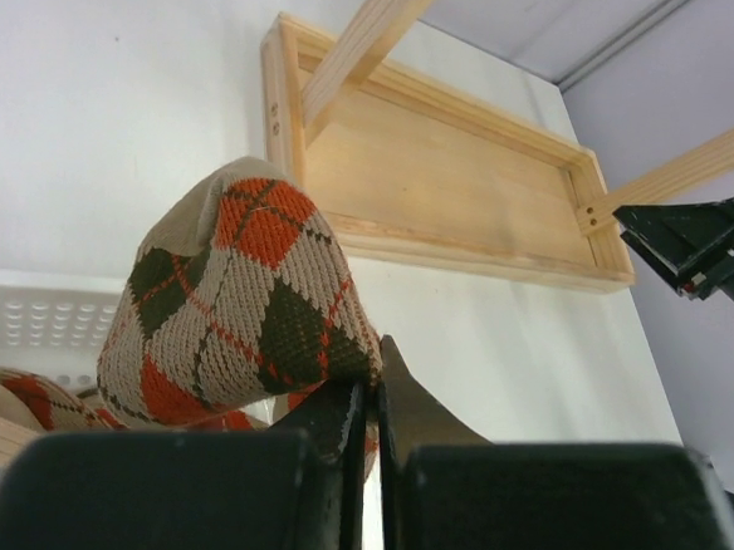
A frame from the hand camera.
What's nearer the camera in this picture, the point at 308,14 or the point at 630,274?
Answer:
The point at 308,14.
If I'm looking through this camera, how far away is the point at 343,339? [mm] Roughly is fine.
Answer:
103 mm.
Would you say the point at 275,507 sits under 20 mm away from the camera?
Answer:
No.
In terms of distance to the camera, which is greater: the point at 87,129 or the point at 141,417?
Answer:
The point at 87,129.
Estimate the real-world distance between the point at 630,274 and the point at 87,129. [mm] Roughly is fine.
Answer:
710 mm.
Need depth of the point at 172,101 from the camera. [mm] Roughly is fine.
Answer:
447 mm.
